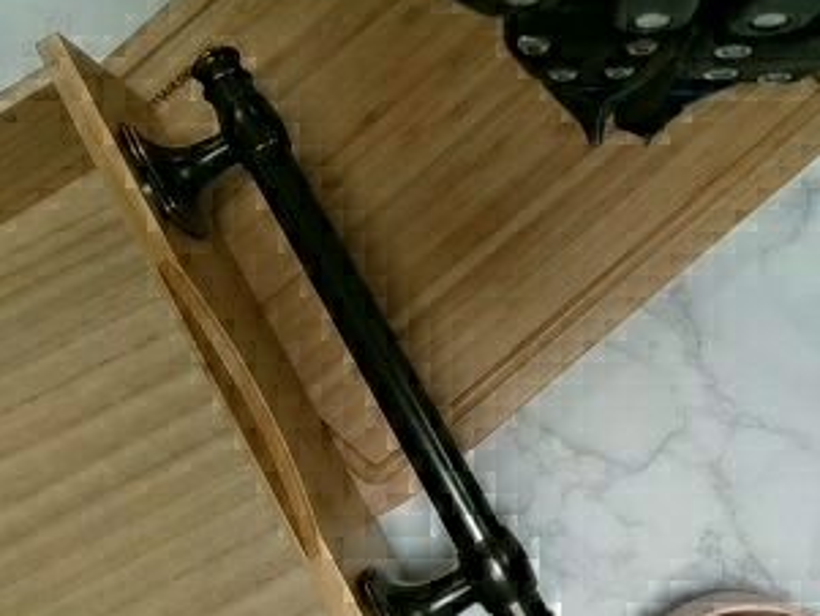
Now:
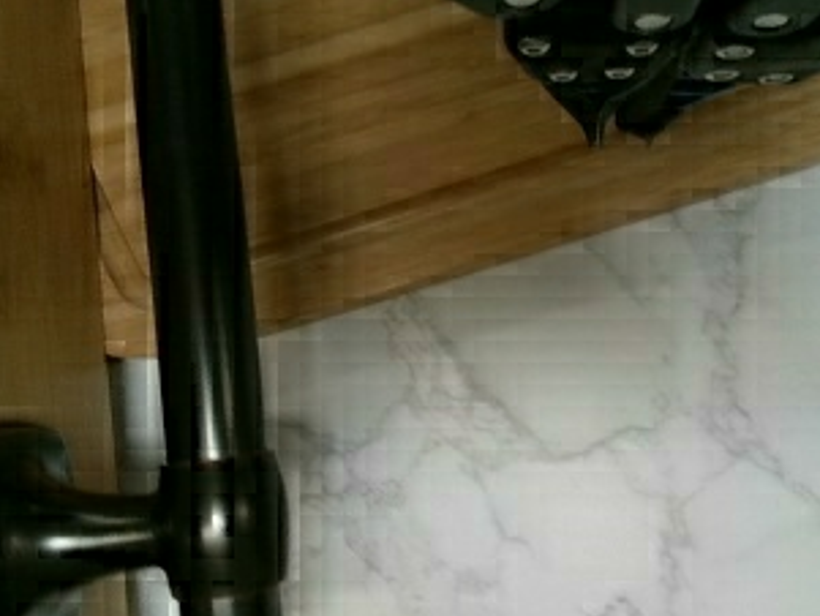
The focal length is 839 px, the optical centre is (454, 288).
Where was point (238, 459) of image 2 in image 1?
[490, 535]
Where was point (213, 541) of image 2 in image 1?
[499, 577]
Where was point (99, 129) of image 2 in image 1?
[316, 395]
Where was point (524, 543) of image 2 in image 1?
[641, 524]
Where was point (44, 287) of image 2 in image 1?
[340, 493]
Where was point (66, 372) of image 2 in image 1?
[366, 533]
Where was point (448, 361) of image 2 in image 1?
[554, 440]
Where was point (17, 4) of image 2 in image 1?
[264, 352]
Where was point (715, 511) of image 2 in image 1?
[737, 461]
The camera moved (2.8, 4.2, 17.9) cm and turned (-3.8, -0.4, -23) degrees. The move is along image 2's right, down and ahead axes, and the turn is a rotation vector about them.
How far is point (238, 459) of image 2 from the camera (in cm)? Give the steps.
Same point in image 1: (490, 535)
Lens distortion: small
With the camera's turn undone = (490, 535) rotated by (3.8, 0.4, 23) degrees = (408, 473)
Shift in x = 408 - 238 = 170 px
Pixels from centre = 408 - 454 = -46 px
Depth = (focal length × move right - pixels from centre × move ahead) / shift = (839 × 2.8 - (-46) × 17.9) / 170 = (2349.2 - (-823.4)) / 170 = 3172.6 / 170 = 18.7 cm
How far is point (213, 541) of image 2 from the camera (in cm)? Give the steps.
Same point in image 1: (499, 577)
Lens distortion: small
With the camera's turn undone = (499, 577) rotated by (3.8, 0.4, 23) degrees = (400, 513)
Shift in x = 400 - 213 = 187 px
Pixels from centre = 400 - 454 = -54 px
Depth = (focal length × move right - pixels from centre × move ahead) / shift = (839 × 2.8 - (-54) × 17.9) / 187 = (2349.2 - (-966.6)) / 187 = 3315.8 / 187 = 17.7 cm
